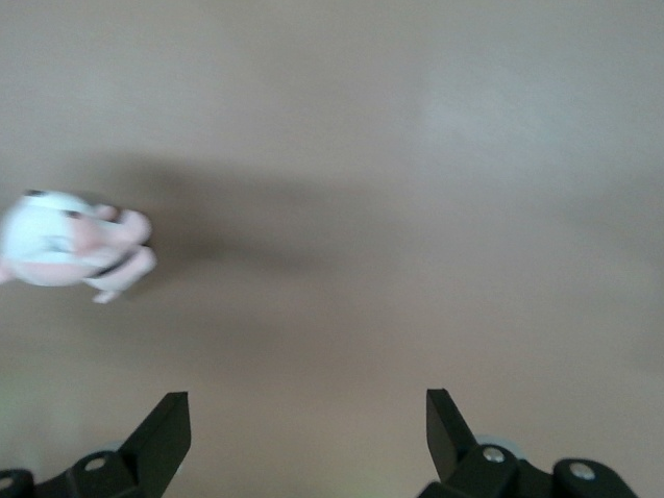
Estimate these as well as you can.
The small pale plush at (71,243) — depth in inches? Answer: Roughly 18.1 inches from the viewpoint.
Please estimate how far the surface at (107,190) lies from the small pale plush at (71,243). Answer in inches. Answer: I'd say 6.1 inches.
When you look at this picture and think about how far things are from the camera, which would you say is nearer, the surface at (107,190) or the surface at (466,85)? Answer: The surface at (466,85).
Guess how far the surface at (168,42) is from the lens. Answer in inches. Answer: About 20.8 inches.
